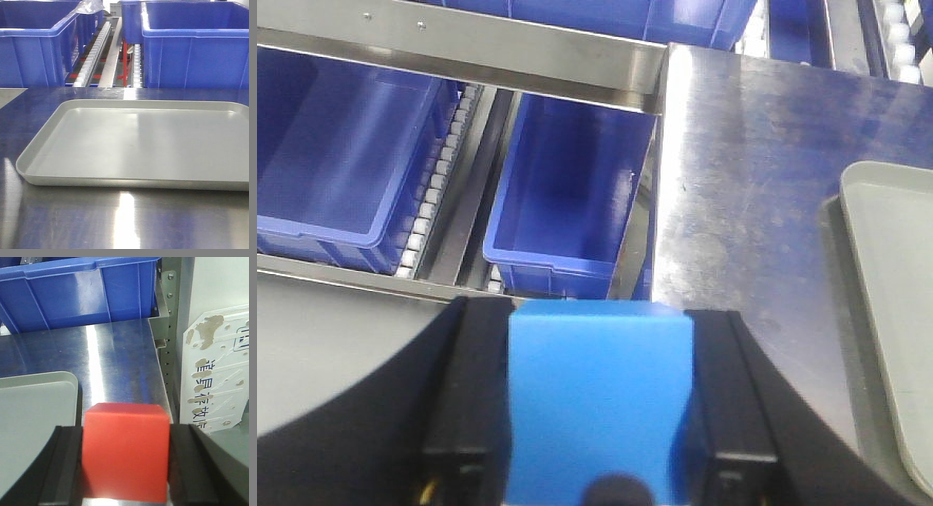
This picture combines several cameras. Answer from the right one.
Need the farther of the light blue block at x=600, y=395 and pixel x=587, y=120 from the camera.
Probably pixel x=587, y=120.
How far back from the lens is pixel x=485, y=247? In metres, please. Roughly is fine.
About 0.80 metres.
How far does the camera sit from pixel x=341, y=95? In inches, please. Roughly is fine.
Estimated at 47 inches.
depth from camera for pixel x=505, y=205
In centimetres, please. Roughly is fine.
About 87 centimetres from the camera.
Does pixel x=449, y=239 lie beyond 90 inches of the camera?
no
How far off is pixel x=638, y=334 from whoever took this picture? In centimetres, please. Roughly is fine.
Roughly 9 centimetres.
